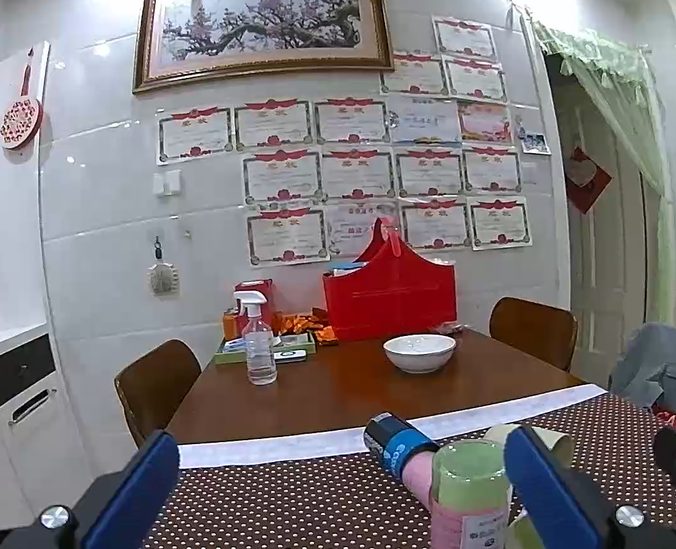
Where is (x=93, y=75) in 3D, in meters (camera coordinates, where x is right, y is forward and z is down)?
(-0.955, 1.212, -0.822)

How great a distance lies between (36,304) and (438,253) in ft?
5.126

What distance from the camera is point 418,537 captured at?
1.119 ft

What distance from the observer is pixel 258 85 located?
131.7cm

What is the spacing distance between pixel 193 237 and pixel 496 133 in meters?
1.229

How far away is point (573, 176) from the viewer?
2189 millimetres

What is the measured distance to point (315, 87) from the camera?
1346 millimetres

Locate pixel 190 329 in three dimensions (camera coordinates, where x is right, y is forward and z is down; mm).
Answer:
(-522, 1331, 185)

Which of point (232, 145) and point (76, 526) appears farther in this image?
point (232, 145)

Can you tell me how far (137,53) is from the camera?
1.217m

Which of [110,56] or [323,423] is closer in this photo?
[323,423]

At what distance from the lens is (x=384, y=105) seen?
1.386 meters

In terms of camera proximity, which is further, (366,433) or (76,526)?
(366,433)

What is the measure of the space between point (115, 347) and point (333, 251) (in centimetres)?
88.4

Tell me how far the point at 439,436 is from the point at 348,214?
96.1cm

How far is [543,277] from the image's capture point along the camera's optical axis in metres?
1.523

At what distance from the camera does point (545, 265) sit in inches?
59.95
